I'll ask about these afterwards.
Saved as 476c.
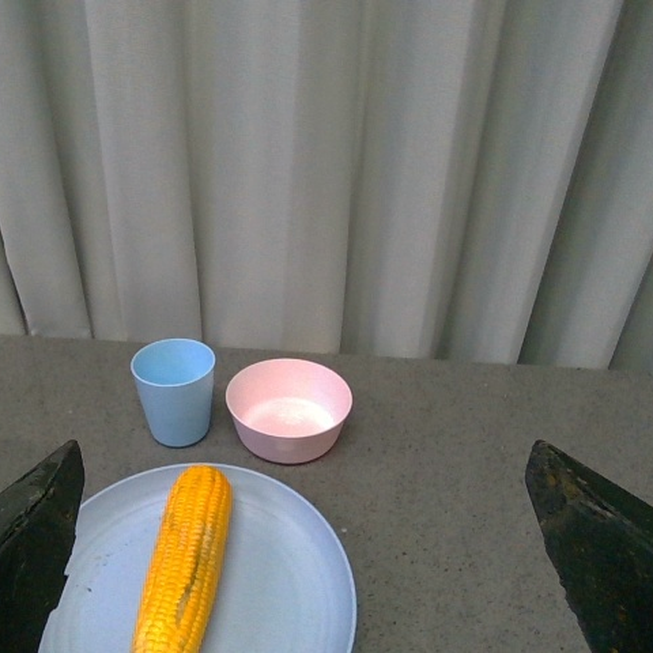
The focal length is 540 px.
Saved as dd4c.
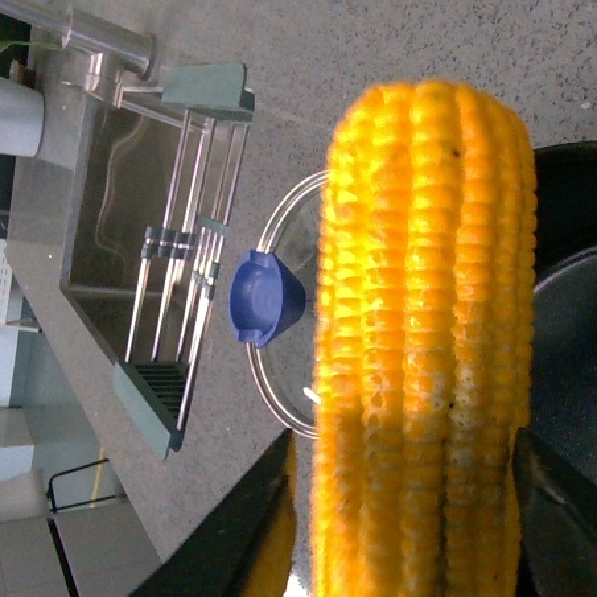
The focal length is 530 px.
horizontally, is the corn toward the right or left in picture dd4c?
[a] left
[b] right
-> [b] right
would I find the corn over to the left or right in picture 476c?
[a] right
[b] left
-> [b] left
